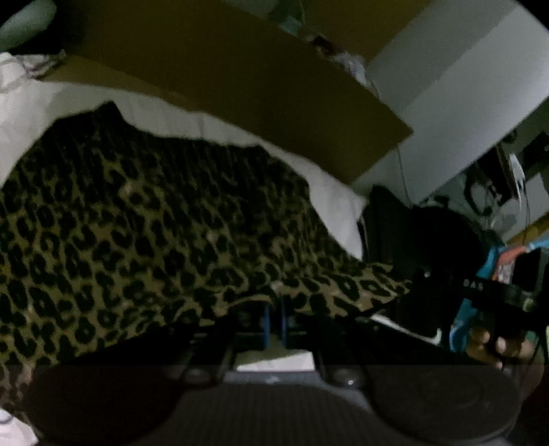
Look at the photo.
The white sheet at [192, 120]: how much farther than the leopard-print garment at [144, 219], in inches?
about 6.2 in
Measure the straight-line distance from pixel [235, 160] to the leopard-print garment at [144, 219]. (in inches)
about 7.0 in
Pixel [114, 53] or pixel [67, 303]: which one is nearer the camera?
pixel [67, 303]
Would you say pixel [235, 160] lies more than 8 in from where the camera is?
yep
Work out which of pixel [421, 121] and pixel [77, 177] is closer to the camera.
pixel [77, 177]
